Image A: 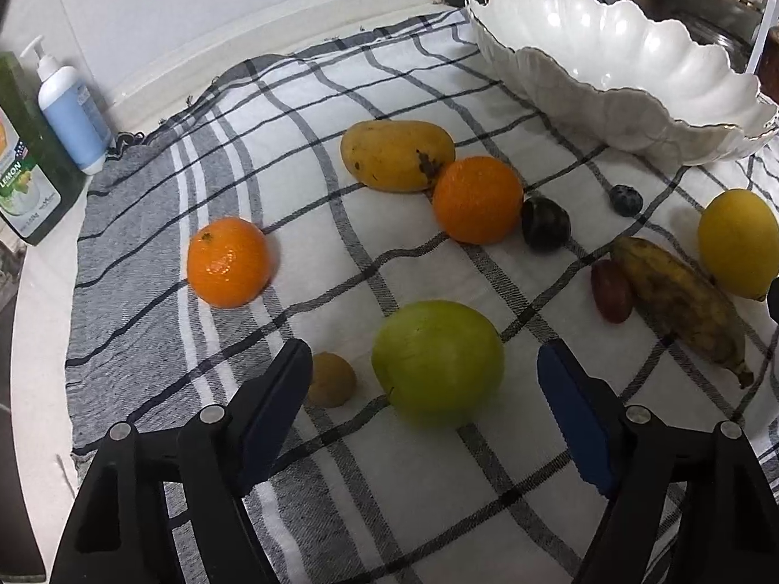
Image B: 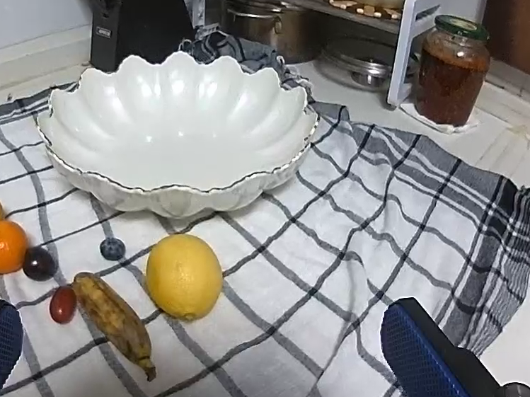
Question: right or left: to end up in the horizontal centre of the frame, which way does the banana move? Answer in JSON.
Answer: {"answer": "right"}

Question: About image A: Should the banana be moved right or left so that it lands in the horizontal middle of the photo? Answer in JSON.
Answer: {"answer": "left"}

